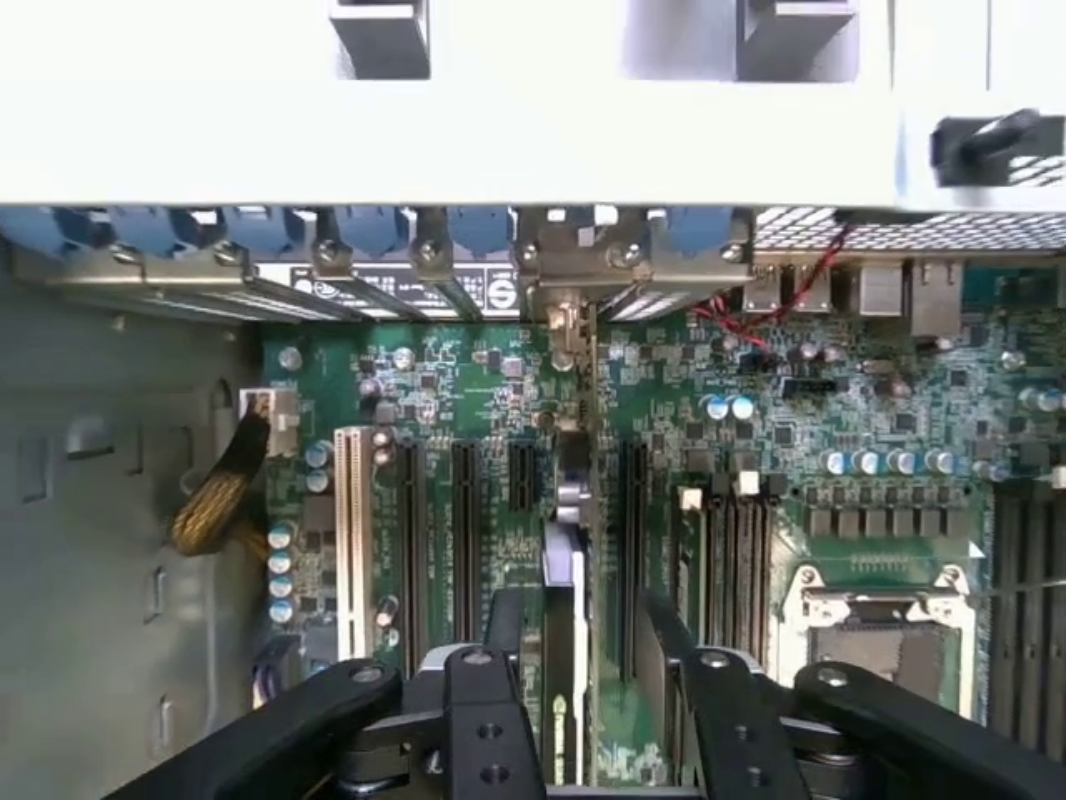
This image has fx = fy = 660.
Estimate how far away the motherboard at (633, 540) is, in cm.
24.8
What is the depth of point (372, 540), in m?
0.24
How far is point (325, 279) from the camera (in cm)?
13.7
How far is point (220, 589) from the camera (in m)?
0.22
